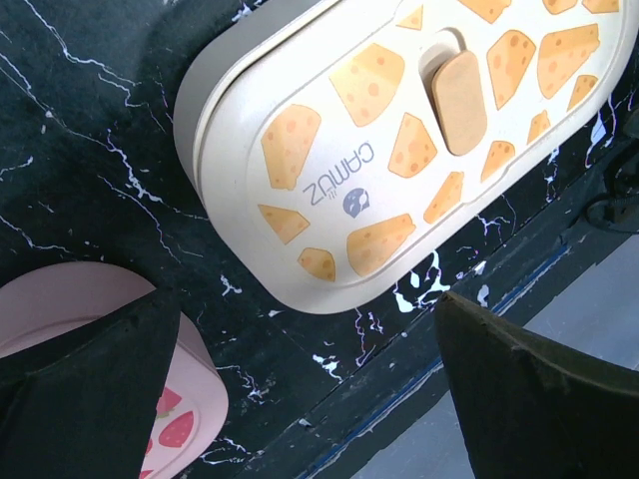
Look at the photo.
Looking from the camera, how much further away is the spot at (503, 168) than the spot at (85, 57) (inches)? ~1.6 inches
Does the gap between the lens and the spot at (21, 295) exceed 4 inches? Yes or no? Yes
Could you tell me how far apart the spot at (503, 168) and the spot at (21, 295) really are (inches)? ~7.4 inches
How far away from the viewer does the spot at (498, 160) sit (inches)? ~6.9 inches
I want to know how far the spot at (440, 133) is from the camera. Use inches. ~6.2 inches
